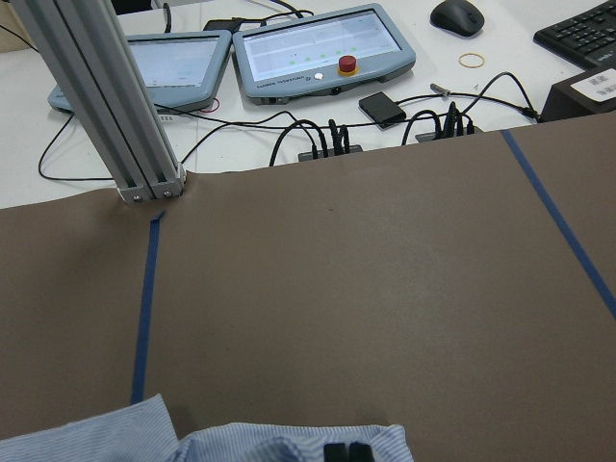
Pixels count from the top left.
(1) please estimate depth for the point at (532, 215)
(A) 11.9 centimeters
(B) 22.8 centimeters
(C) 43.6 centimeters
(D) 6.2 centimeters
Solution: C
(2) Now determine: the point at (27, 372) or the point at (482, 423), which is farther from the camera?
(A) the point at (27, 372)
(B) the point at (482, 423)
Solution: A
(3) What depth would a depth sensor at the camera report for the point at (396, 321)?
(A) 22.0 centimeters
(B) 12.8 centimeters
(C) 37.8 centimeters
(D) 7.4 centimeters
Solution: C
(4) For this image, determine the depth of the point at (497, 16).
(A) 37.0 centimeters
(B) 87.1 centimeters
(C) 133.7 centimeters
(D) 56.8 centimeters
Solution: B
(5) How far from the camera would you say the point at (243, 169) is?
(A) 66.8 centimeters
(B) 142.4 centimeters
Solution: A
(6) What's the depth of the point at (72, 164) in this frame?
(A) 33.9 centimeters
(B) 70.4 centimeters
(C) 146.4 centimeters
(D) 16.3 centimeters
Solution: B
